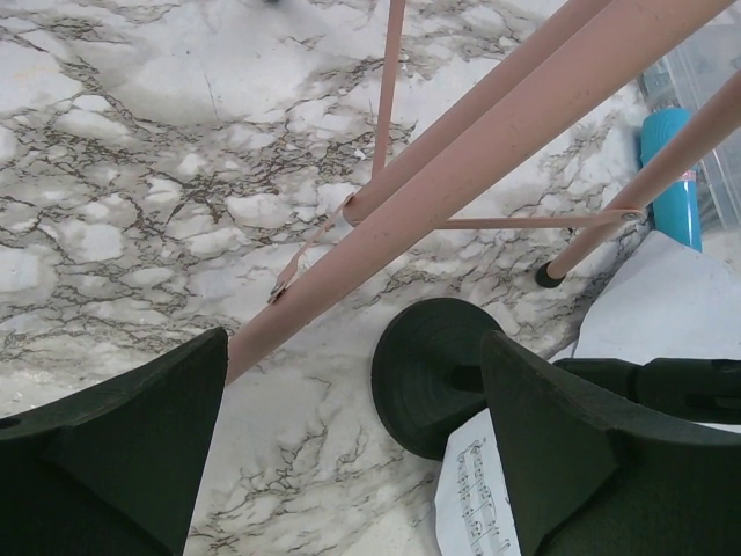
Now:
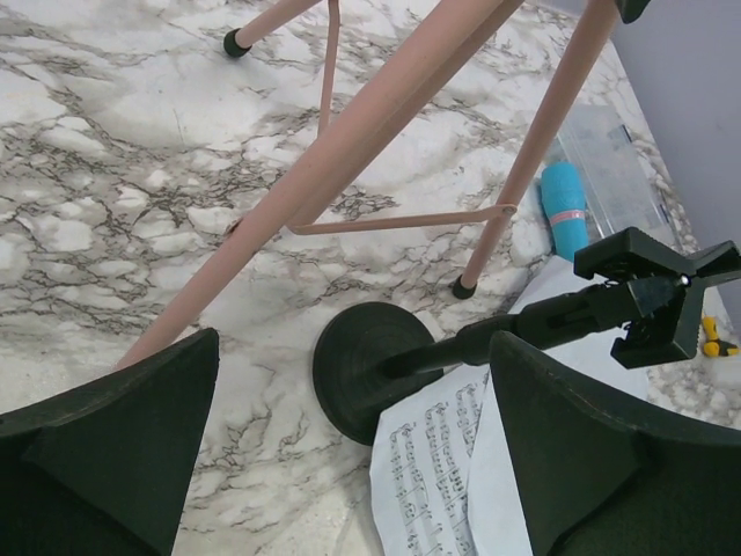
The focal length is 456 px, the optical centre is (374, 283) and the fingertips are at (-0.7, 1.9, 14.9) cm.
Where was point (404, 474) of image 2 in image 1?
[472, 492]
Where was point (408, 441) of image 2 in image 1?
[476, 459]
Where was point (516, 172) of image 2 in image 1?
[646, 177]
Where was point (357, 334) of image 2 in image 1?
[421, 339]
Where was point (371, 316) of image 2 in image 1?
[437, 318]
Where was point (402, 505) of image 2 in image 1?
[468, 525]
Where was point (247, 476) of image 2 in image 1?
[302, 499]
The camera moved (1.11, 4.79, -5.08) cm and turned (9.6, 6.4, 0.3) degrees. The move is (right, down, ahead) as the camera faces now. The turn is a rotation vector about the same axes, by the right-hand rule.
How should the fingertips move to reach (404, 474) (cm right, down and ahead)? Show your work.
In image 1: (472, 492)
Lens distortion: small
Corrected for the turn = (472, 492) rotated by (-9.6, -6.4, -0.3) degrees = (428, 588)
Disparity in y = 588 - 474 = 114 px
Pixels from centre = 588 - 283 = 305 px
Depth = (focal length * move down - pixels from centre * move ahead) / disparity = (456 * 4.79 - 305 * (-5.08)) / 114 = (2184.24 - (-1549.4)) / 114 = 3733.64 / 114 = 32.8 cm
Right of the camera = (x - centre x) * depth / focal length = (404 - 374) * 32.8 / 456 = 2.2 cm
Down from the camera = (y - centre y) * depth / focal length = (474 - 283) * 32.8 / 456 = 13.7 cm
Offset = (right, down, depth) - fingertips = (2.2, 13.7, 32.8) - (-0.7, 1.9, 14.9) = (2.9, 11.8, 17.9) cm
If I closed now, would that point be between the fingertips? no
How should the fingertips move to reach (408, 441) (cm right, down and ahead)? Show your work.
In image 1: (476, 459)
Lens distortion: small
Corrected for the turn = (476, 459) rotated by (-9.6, -6.4, -0.3) degrees = (431, 549)
Disparity in y = 549 - 441 = 108 px
Pixels from centre = 549 - 283 = 266 px
Depth = (focal length * move down - pixels from centre * move ahead) / disparity = (456 * 4.79 - 266 * (-5.08)) / 108 = (2184.24 - (-1351.28)) / 108 = 3535.52 / 108 = 32.7 cm
Right of the camera = (x - centre x) * depth / focal length = (408 - 374) * 32.7 / 456 = 2.4 cm
Down from the camera = (y - centre y) * depth / focal length = (441 - 283) * 32.7 / 456 = 11.3 cm
Offset = (right, down, depth) - fingertips = (2.4, 11.3, 32.7) - (-0.7, 1.9, 14.9) = (3.1, 9.4, 17.8) cm
If I closed now, would that point be between the fingertips? no
